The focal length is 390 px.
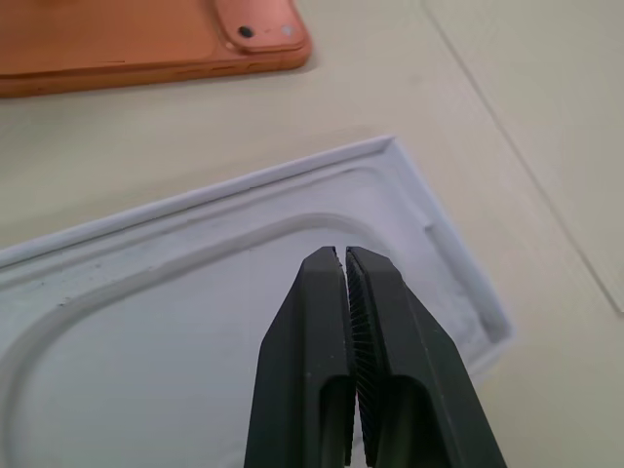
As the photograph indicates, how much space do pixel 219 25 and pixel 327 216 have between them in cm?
9.9

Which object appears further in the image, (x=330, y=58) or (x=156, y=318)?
(x=330, y=58)

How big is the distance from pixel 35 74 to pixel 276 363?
14.1 cm

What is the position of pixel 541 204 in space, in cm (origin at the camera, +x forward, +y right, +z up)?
(20.4, 12.5, 1.6)

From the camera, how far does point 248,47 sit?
6.56 inches

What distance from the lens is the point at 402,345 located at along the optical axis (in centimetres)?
6.2

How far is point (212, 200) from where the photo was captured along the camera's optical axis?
140mm

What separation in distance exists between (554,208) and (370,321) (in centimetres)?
18.7

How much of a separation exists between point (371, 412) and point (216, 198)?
0.324ft

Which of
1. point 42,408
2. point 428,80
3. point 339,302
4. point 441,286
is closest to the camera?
point 339,302

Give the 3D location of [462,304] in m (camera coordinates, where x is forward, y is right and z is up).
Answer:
(0.155, 0.063, -0.029)

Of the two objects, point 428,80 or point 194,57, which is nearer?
point 194,57

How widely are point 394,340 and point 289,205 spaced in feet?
0.308

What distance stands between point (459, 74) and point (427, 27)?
0.125 feet

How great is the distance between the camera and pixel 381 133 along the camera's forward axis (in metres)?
0.190

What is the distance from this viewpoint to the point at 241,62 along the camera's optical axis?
0.167 meters

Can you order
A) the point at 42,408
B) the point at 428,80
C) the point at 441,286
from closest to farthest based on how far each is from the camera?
1. the point at 42,408
2. the point at 441,286
3. the point at 428,80

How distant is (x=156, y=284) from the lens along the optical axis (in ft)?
0.403

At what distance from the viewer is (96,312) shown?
11.5cm

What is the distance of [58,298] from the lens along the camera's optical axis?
0.371 feet

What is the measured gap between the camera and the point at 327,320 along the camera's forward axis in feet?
0.219

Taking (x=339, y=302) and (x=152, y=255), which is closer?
(x=339, y=302)

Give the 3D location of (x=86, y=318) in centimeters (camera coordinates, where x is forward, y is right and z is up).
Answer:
(11.4, -6.6, -2.5)
